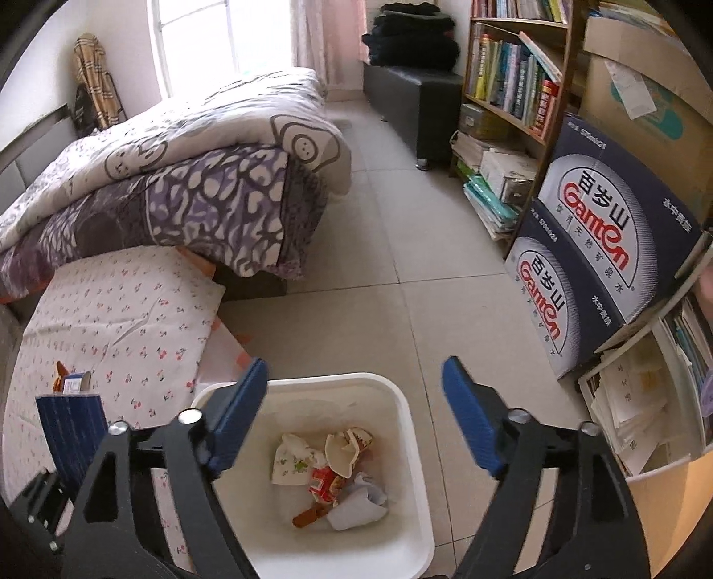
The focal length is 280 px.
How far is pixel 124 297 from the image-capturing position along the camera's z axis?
319mm

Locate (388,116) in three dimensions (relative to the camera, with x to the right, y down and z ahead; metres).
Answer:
(0.171, -0.931, 1.249)

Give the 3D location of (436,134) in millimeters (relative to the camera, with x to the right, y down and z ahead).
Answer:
(301, -591, 881)

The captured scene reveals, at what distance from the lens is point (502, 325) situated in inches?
23.22

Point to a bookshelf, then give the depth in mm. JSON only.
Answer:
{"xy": [513, 89], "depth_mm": 535}

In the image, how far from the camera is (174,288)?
34.5cm

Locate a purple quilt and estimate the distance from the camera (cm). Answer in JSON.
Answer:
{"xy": [201, 187], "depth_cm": 38.4}

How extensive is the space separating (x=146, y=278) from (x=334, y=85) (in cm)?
219.8

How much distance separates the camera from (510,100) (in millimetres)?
568

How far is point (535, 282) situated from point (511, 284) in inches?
4.01

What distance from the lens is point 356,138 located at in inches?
50.28

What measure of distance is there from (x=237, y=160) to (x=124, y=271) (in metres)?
0.28

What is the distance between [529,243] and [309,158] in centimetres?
53.4

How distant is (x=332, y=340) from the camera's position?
579 mm

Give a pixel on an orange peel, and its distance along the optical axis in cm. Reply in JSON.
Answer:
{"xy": [310, 517], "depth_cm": 33.3}

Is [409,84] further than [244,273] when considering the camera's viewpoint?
Yes

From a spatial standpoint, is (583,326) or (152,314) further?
(583,326)

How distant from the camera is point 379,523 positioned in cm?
31.4

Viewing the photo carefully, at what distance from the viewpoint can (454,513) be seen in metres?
0.35

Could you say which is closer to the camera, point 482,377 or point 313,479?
point 313,479
